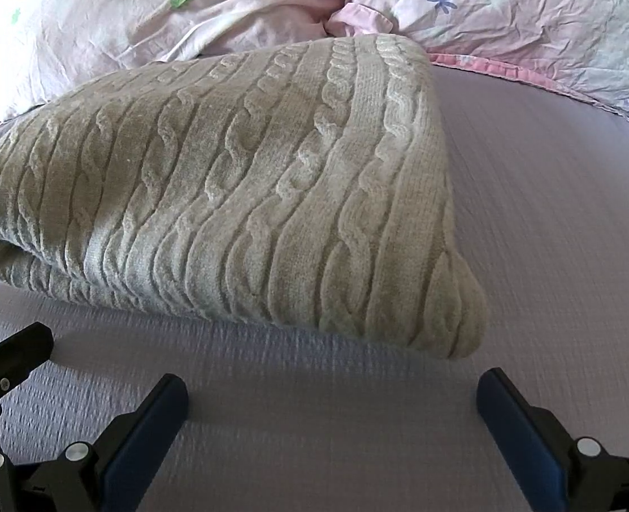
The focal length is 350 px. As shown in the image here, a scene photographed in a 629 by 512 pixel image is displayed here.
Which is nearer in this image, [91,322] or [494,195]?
[91,322]

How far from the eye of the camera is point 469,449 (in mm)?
99

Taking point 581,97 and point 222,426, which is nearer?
point 222,426

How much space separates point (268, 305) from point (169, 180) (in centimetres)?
5.2

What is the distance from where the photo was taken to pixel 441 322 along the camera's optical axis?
81 mm

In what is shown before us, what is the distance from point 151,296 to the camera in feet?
0.334

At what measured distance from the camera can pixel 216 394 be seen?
117mm

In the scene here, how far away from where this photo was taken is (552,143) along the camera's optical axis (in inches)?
8.41

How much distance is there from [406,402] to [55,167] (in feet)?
0.516

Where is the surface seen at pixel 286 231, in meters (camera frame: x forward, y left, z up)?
(0.087, 0.007, 0.006)

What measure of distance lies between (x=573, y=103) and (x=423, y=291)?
35.4 cm

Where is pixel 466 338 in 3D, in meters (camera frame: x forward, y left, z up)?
(0.083, -0.039, -0.021)

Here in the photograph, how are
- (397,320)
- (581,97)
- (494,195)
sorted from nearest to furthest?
1. (397,320)
2. (494,195)
3. (581,97)

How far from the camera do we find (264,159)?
10.1cm

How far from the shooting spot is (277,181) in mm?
97

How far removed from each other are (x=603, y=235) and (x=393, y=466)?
176 mm

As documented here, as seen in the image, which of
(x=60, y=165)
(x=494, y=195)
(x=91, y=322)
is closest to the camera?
(x=60, y=165)

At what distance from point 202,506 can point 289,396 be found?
2.00 inches

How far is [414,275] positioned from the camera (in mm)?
79

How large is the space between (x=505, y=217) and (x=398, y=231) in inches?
4.45

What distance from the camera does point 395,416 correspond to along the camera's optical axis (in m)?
0.109

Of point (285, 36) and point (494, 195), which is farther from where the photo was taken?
point (285, 36)

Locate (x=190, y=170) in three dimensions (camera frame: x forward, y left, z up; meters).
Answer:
(0.102, 0.038, 0.027)
